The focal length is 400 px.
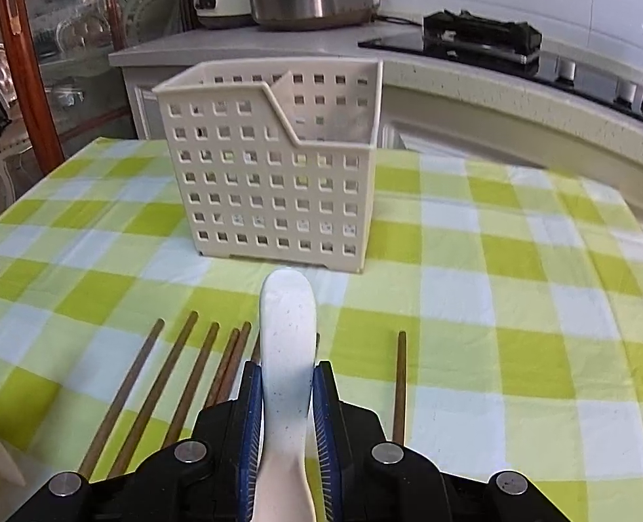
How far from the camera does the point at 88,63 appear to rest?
3.366 feet

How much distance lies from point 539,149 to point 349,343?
0.419 meters

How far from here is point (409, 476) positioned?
6.9 cm

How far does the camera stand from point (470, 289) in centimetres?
29.9

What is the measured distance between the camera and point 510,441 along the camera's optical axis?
0.200 m

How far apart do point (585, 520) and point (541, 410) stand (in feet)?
0.256

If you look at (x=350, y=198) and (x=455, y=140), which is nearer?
(x=350, y=198)

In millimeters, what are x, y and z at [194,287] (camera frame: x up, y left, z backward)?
(-20, 99, -304)

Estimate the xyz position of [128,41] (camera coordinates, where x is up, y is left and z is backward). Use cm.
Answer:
(76.2, 63.7, -111.8)

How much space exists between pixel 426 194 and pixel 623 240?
0.763 ft

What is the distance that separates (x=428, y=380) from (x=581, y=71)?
700 millimetres

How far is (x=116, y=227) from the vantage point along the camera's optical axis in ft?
1.223

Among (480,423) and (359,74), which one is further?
(359,74)

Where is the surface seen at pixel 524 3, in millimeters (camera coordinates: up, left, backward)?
(660, -536, -789)

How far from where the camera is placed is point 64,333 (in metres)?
0.263

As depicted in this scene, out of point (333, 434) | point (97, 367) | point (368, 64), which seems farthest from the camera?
point (368, 64)

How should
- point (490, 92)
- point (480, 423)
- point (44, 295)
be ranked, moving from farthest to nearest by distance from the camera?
point (490, 92) → point (44, 295) → point (480, 423)

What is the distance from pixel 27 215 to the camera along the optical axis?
1.344 feet

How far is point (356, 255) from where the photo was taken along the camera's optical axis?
0.984 feet

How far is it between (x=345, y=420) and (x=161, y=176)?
440 mm

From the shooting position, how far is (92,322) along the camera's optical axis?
27.3 cm

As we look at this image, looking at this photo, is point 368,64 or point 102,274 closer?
point 368,64

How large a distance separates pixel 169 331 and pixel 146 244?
0.117 m
